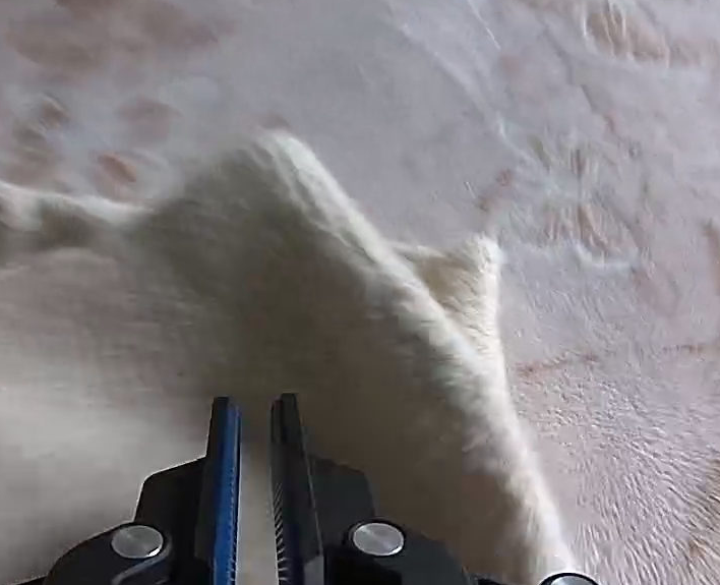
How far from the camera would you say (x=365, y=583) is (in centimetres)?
7.6

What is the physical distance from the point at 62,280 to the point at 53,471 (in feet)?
0.213

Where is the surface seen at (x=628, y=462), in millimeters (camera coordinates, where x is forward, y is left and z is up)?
(164, -78, -48)

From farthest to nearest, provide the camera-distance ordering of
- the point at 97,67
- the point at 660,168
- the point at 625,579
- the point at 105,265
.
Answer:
the point at 97,67 > the point at 660,168 > the point at 105,265 > the point at 625,579

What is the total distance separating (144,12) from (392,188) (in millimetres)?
171

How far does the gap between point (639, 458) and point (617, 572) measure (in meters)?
0.033

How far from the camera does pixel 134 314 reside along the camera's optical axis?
0.570 ft

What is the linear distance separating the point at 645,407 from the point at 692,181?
98 mm

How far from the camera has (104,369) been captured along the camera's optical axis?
165 millimetres

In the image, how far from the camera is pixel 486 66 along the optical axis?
255 millimetres

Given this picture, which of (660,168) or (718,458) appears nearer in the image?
(718,458)

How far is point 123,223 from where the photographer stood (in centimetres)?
18.7

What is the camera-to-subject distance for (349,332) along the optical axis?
15.1cm

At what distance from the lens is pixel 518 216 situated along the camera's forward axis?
0.210 meters

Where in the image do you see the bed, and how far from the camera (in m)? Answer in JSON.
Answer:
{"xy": [658, 90], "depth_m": 0.246}

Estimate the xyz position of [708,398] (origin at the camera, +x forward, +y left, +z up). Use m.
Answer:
(0.172, -0.109, -0.033)

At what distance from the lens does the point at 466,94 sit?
0.245m

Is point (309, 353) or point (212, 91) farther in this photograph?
point (212, 91)
